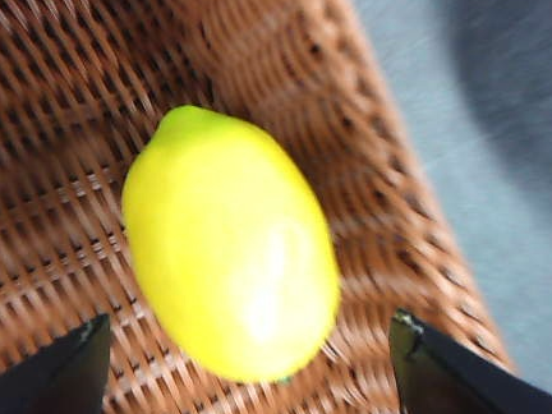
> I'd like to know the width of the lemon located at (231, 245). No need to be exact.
roughly 5 centimetres
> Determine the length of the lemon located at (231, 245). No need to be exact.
roughly 8 centimetres
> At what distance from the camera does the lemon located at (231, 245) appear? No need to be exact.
roughly 15 centimetres
